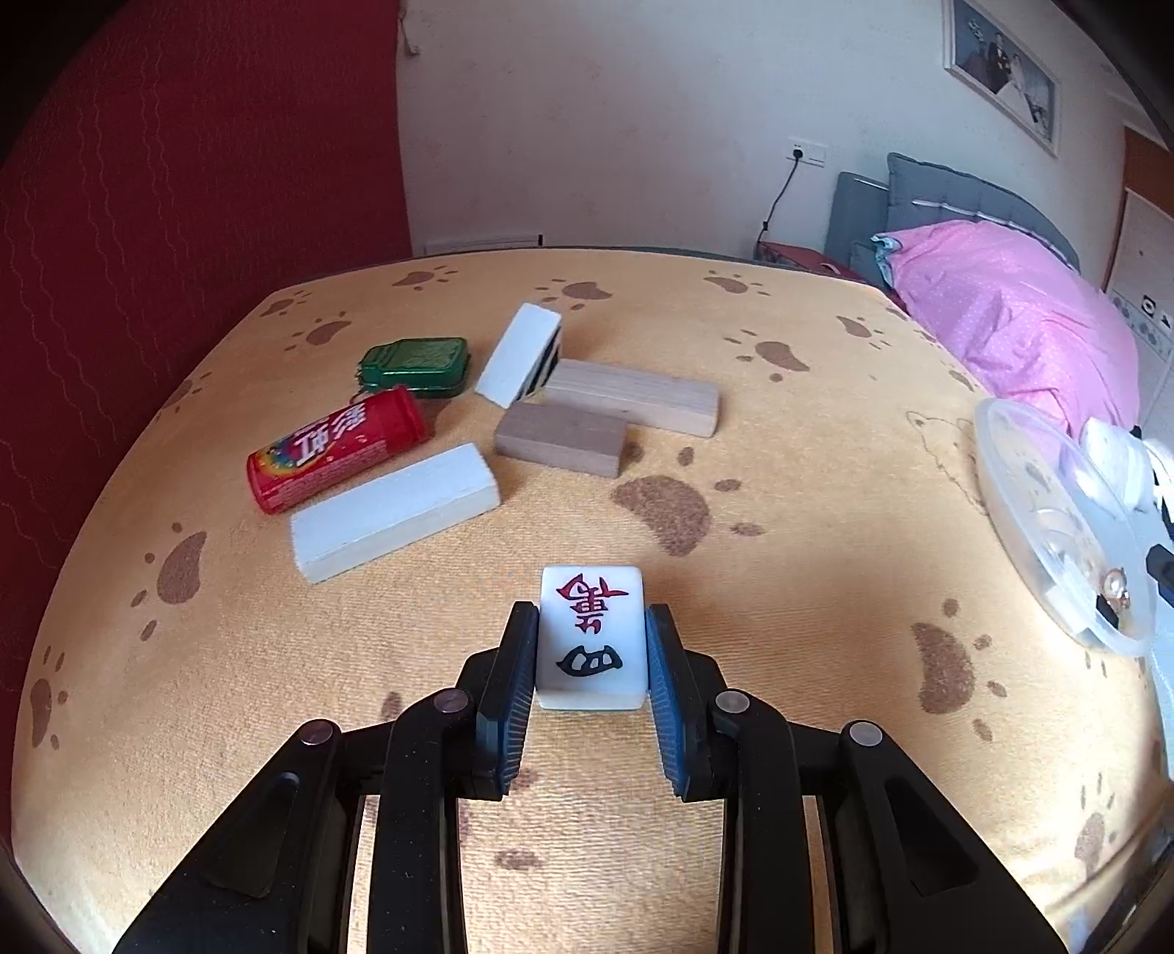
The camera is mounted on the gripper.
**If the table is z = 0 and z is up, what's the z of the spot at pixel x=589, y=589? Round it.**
Its height is 0.04 m.

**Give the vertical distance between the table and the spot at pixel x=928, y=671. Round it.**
Its height is 0.00 m.

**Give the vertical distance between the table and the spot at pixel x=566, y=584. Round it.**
Its height is 0.04 m.

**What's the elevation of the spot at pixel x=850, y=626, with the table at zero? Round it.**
Its height is 0.00 m.

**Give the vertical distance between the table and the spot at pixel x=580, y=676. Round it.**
Its height is 0.04 m.

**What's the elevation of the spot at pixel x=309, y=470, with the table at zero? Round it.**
Its height is 0.02 m.

